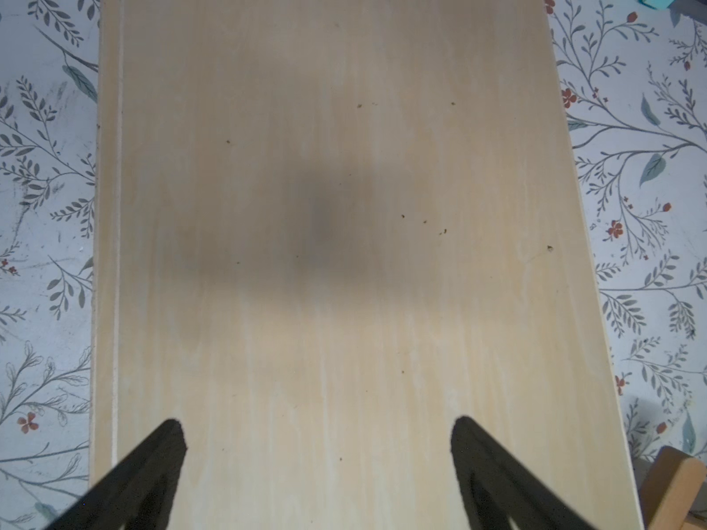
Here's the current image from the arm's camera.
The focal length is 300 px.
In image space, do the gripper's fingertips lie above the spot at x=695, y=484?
Yes.

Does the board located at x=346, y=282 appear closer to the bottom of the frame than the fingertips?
No.

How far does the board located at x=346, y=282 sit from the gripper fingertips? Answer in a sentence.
The distance from the fingertips to the board located at x=346, y=282 is 3.5 in.

